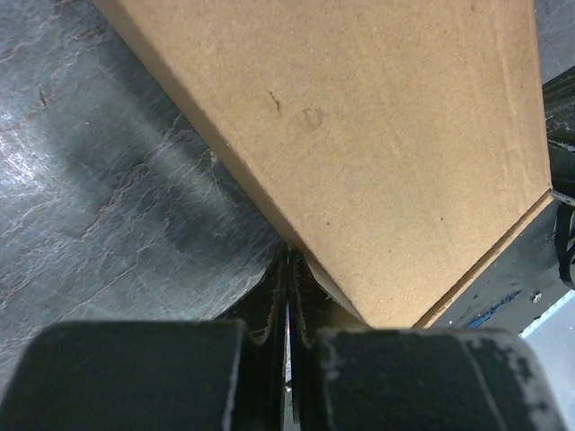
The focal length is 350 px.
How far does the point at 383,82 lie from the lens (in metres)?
0.085

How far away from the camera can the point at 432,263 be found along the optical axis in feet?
0.371

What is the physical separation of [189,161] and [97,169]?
0.028 metres

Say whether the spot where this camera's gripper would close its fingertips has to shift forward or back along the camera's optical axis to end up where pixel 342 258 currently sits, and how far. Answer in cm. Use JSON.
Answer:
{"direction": "back", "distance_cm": 5.1}

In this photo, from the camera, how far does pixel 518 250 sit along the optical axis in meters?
0.240

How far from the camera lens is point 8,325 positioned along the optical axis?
0.111 m

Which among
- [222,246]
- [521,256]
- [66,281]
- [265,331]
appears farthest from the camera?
[521,256]

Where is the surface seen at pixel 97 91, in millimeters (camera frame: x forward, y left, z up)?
(100, 56, 36)

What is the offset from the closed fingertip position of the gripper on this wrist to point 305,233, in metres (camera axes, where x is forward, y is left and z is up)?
(-0.056, -0.006, 0.015)

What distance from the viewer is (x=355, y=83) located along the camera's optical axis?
0.082 meters

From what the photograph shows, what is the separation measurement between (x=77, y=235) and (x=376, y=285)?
0.095 meters

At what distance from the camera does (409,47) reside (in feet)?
0.275

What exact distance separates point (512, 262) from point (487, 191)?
0.163 meters

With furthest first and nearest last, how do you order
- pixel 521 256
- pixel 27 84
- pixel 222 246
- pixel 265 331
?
pixel 521 256 → pixel 222 246 → pixel 27 84 → pixel 265 331

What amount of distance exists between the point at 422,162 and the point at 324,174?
30mm

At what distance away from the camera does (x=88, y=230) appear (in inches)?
4.42

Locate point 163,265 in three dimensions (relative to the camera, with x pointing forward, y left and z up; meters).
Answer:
(0.128, 0.047, -0.018)

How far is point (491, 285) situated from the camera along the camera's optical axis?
0.787 feet

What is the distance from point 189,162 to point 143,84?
0.090 ft

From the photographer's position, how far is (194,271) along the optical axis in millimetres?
135

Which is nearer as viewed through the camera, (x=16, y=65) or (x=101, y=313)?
(x=16, y=65)

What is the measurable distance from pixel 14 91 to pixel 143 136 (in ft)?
0.108

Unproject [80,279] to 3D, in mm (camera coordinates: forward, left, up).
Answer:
(116, 71, -21)

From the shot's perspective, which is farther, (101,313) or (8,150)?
(101,313)

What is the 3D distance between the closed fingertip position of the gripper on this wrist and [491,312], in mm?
185

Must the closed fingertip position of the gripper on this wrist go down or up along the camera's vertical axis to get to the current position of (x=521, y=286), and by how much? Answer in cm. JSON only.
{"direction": "down", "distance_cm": 3.3}
